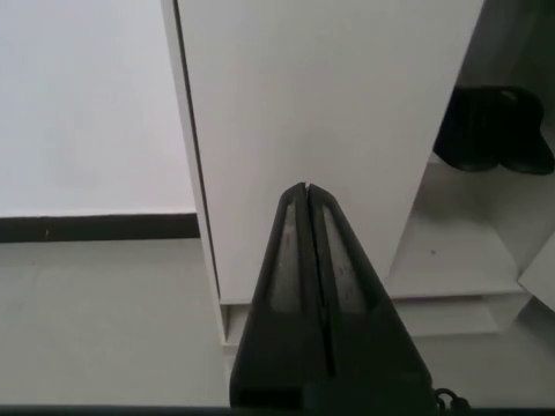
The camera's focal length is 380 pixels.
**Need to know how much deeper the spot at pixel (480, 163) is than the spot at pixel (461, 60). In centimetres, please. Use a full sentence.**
The depth of the spot at pixel (480, 163) exceeds that of the spot at pixel (461, 60) by 11.3 cm.

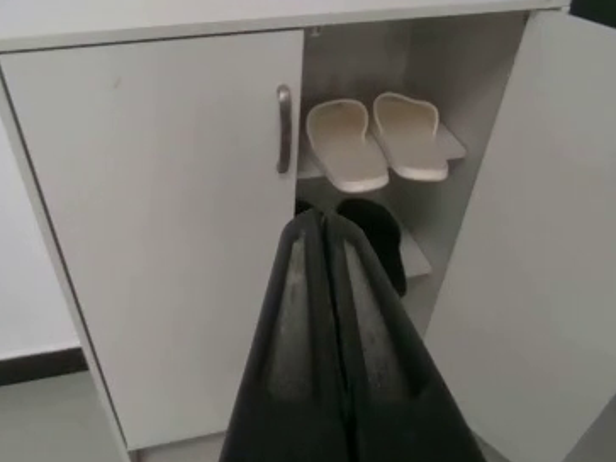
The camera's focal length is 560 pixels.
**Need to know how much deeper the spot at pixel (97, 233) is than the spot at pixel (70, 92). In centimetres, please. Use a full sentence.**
The depth of the spot at pixel (97, 233) exceeds that of the spot at pixel (70, 92) by 8.0 cm.

